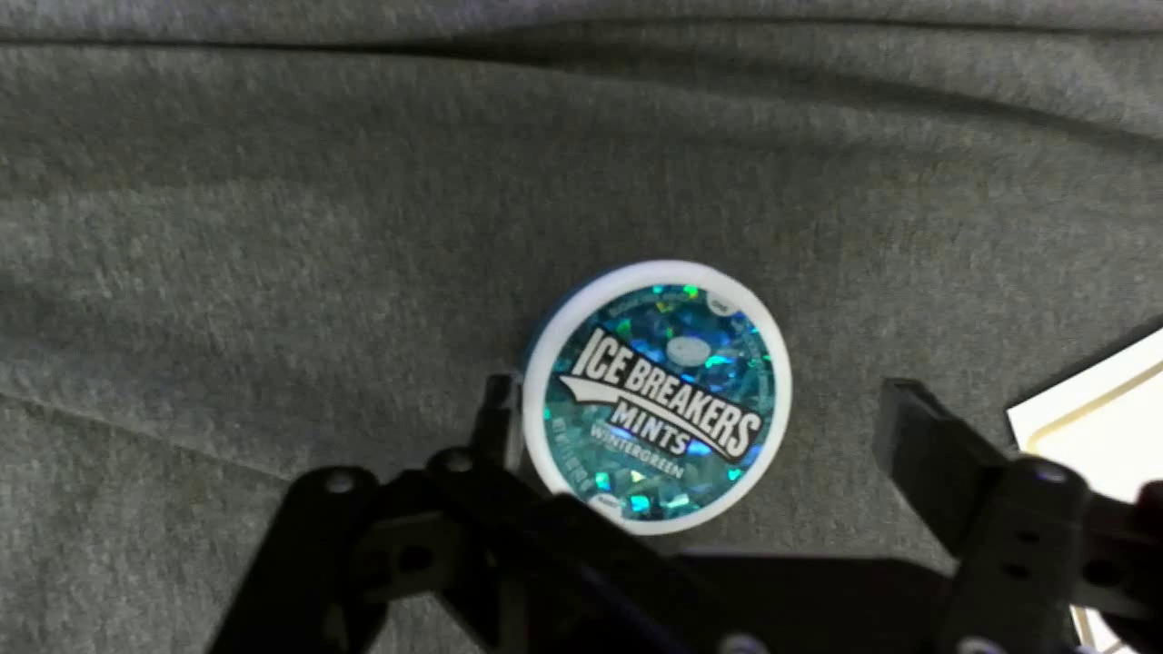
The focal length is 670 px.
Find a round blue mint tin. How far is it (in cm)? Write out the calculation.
Pixel: (656, 402)
Endpoints: (542, 332), (774, 453)
Span in the image = sqrt((774 - 542)^2 + (453 - 332)^2) = 262 px
Actual span: about 8.0 cm
Depth = focal length * actual span / span in the image = 670 * 8.0 / 262 = 20.5 cm
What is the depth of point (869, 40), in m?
0.20
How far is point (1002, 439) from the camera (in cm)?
24.2
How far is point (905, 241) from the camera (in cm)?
22.3
